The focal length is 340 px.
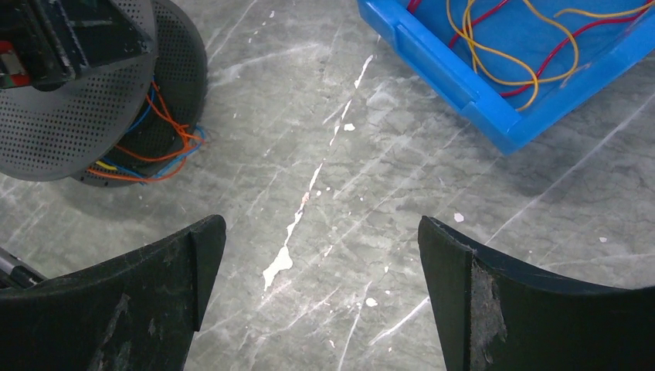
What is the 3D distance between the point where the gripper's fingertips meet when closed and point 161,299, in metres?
0.07

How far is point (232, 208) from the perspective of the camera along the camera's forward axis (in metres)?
0.30

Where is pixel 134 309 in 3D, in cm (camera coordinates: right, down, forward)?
(-4.9, 3.1, 8.2)

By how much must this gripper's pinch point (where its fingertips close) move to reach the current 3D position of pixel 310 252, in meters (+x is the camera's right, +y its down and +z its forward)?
(-0.013, 0.038, 0.129)

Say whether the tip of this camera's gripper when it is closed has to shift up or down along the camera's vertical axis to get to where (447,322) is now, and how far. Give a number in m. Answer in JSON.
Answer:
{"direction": "down", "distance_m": 0.027}

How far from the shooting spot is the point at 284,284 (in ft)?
0.92

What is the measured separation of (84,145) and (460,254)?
0.910ft

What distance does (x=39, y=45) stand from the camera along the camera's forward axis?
0.16 meters

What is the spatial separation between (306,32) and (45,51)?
0.19 metres

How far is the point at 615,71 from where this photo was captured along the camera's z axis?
144 mm

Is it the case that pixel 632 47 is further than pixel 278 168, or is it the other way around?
pixel 278 168

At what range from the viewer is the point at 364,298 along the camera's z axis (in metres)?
0.27

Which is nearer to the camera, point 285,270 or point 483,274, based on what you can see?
point 483,274

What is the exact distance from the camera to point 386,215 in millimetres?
267

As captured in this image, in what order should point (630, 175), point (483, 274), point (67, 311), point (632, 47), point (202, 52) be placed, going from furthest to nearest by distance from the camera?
point (202, 52) > point (630, 175) > point (632, 47) > point (483, 274) > point (67, 311)

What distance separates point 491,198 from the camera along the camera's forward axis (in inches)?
9.92

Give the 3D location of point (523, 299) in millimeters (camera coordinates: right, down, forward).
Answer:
(38, 23, 67)

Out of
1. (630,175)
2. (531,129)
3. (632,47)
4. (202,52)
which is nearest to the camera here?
(632,47)

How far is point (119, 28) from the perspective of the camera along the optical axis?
0.655 ft

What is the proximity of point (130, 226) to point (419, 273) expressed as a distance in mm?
269

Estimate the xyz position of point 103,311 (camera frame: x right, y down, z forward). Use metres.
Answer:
(-0.049, 0.027, 0.071)

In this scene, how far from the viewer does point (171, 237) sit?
0.11 meters

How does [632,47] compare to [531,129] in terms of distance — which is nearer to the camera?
[632,47]

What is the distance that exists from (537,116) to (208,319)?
0.29 meters

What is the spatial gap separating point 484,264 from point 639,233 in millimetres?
225

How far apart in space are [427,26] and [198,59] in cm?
20.5

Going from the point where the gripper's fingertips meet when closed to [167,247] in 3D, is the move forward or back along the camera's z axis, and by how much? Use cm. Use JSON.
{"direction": "back", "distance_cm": 4.8}
